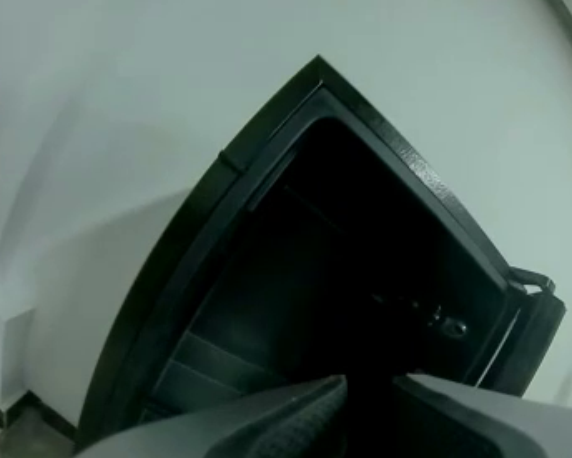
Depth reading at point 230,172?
around 18.3 cm
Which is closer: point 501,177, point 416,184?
point 416,184
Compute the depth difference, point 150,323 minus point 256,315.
around -31.2 cm
